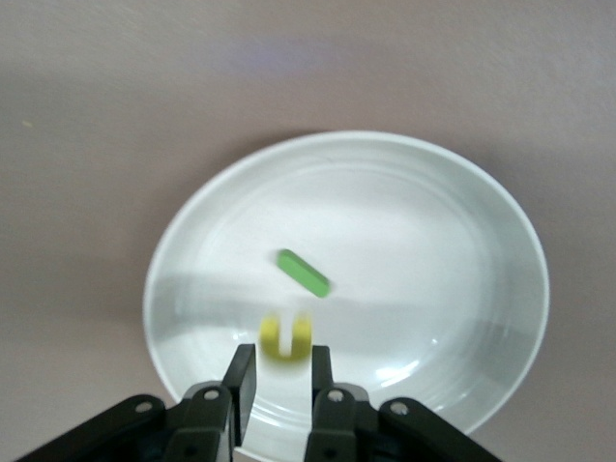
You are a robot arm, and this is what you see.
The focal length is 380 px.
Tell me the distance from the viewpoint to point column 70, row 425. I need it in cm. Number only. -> 23.7
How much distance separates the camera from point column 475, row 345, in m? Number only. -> 0.208
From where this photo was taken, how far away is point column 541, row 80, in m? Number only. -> 0.169
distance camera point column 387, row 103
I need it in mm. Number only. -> 172
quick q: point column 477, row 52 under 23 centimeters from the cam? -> Yes.
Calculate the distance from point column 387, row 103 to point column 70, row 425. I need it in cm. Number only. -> 27.1
